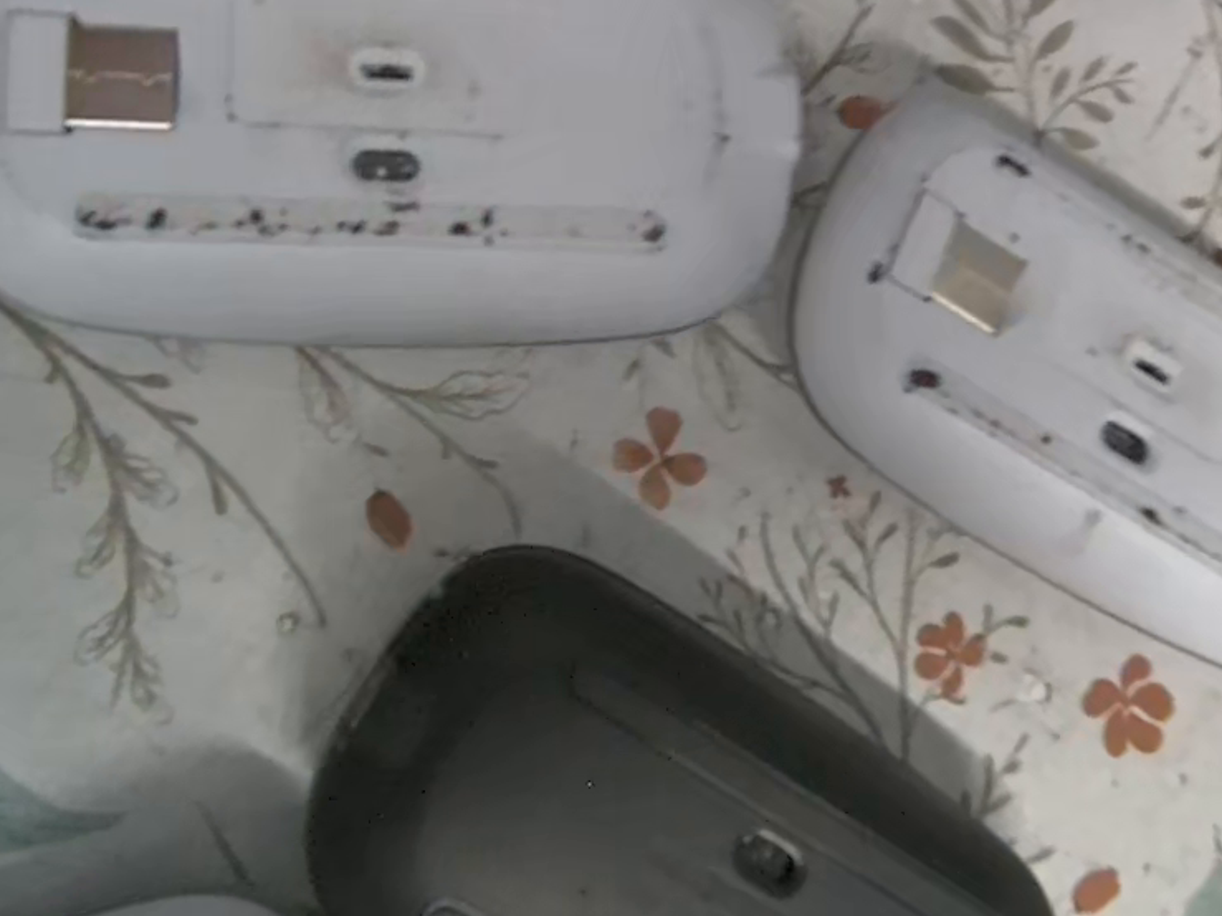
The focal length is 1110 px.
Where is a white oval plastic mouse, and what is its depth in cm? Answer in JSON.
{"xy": [1092, 400], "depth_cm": 16.7}
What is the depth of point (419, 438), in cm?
16.6
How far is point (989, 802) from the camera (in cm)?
18.6
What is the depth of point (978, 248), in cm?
16.5
